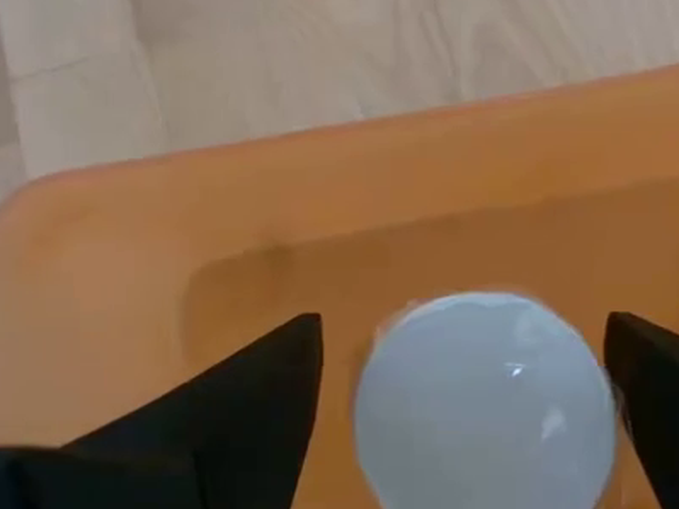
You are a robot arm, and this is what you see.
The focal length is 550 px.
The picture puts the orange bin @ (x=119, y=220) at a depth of 0.180 m.
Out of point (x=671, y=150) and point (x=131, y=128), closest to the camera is point (x=671, y=150).
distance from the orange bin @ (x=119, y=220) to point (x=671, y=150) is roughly 0.170 m
